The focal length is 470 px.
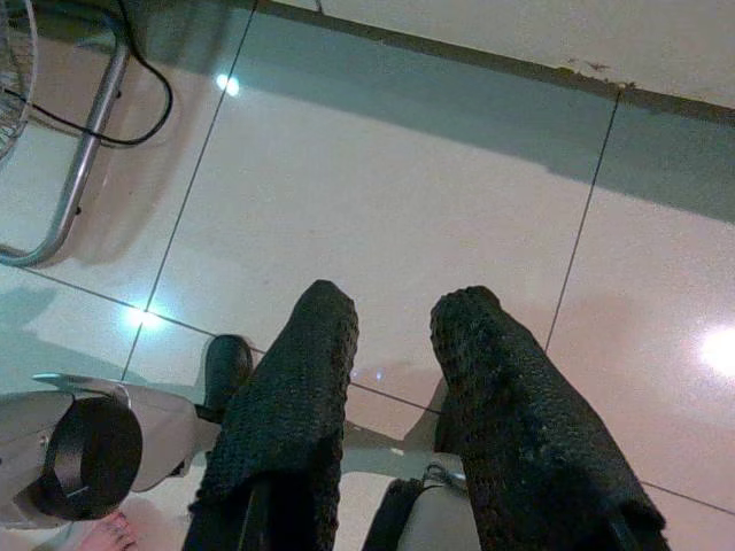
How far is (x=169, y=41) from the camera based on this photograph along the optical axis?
729 mm

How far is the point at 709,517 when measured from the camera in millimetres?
584

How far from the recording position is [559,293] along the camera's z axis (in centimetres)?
63.1

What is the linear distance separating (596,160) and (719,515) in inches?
19.09

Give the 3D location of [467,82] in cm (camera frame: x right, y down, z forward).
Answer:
(14.8, -27.1, 65.4)

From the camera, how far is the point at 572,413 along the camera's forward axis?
63mm

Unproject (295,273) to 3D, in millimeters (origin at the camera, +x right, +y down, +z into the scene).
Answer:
(-101, 3, 680)

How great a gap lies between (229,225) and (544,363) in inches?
26.52

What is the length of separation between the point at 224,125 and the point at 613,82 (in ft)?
1.788

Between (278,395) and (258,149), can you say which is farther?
(258,149)

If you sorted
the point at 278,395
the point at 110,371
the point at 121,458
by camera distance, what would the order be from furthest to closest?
the point at 110,371 → the point at 121,458 → the point at 278,395

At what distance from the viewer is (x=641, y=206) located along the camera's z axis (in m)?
0.627

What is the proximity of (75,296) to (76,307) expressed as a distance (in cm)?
1.6

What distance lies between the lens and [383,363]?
2.138ft

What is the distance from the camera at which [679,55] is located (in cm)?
49.1

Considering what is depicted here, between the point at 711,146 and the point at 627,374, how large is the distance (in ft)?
1.085

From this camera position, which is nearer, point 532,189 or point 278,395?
point 278,395

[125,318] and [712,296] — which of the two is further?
[125,318]

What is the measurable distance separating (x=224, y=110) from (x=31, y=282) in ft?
1.347

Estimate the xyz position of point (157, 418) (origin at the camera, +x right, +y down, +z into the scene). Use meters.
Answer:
(-0.180, 0.128, 0.402)

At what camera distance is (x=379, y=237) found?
66.8 cm

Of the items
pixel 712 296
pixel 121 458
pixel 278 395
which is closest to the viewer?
pixel 278 395

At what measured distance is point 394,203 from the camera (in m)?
0.668
